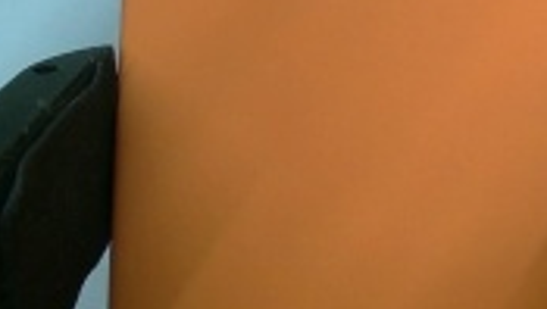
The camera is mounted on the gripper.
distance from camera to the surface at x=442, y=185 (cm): 8.8
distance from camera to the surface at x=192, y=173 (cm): 9.1
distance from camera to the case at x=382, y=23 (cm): 9.2
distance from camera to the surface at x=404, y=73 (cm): 9.0
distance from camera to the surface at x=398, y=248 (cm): 8.7
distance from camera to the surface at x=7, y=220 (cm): 7.2
